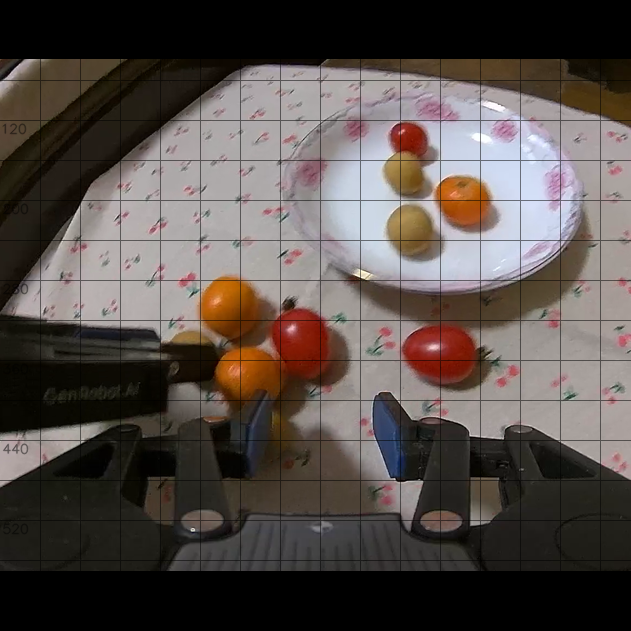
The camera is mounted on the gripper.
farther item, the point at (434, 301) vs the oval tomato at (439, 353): The point at (434, 301).
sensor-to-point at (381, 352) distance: 0.213 meters.
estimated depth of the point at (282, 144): 0.324 meters.
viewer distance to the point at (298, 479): 0.187 meters.
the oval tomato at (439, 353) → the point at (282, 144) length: 0.233 meters.
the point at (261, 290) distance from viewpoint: 0.247 meters.
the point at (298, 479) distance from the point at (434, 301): 0.121 meters.
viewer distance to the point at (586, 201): 0.233 meters.
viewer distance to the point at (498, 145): 0.257 meters.
